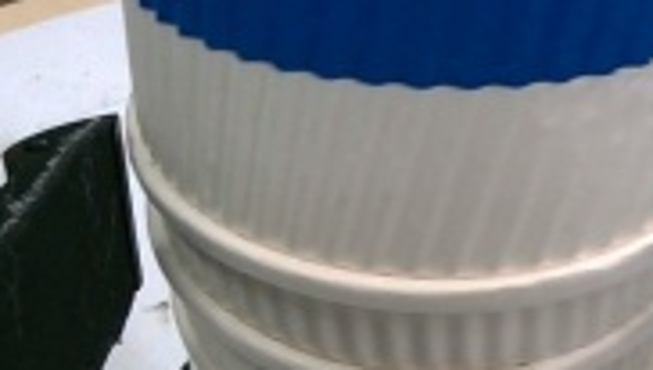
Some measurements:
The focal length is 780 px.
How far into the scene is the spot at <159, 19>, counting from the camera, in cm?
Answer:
6.5
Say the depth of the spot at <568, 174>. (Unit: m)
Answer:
0.064
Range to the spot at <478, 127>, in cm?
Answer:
6.5
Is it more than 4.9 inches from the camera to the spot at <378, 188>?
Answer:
No.
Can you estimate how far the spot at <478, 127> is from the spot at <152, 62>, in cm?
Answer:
2.9
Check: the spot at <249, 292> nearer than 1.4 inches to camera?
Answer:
No.
